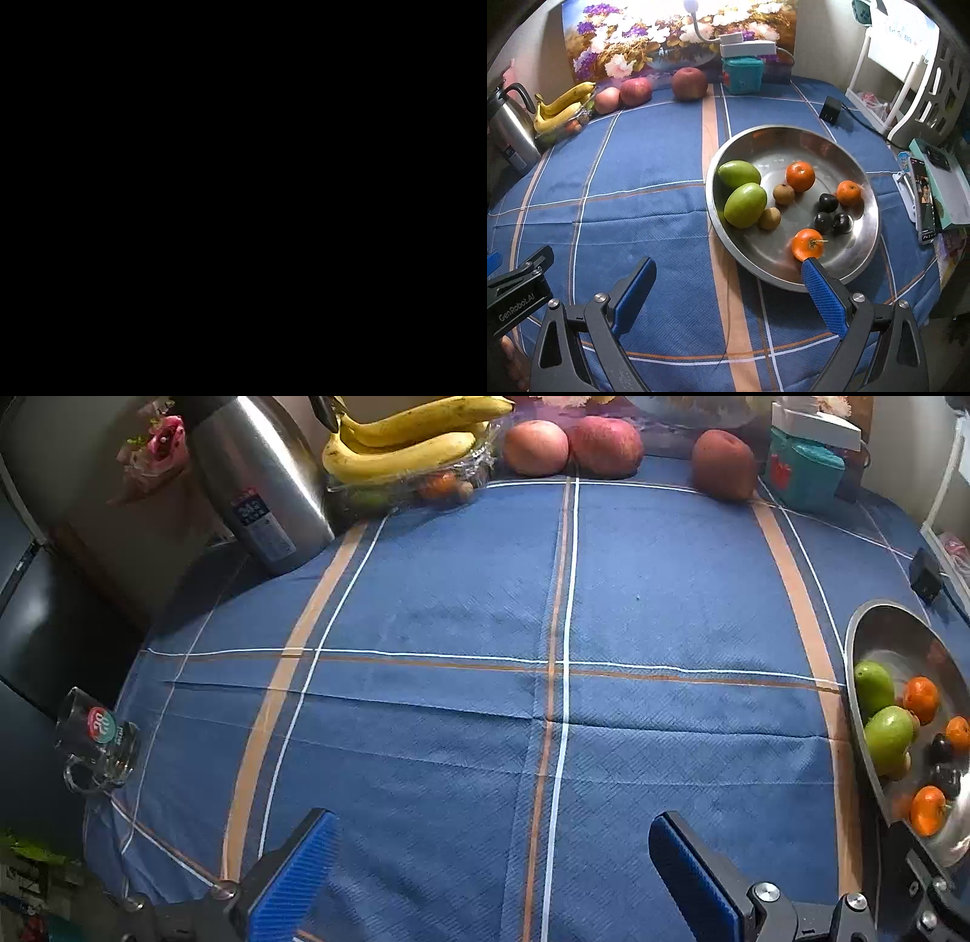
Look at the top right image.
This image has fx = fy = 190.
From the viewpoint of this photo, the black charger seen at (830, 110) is 29.8 centimeters away.
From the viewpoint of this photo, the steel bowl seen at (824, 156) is 25.5 centimeters away.
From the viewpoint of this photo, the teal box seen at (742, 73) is 30.9 centimeters away.
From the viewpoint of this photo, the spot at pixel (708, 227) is 21.0 centimeters away.
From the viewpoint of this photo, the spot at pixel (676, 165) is 25.3 centimeters away.
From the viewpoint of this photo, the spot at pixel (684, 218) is 21.5 centimeters away.
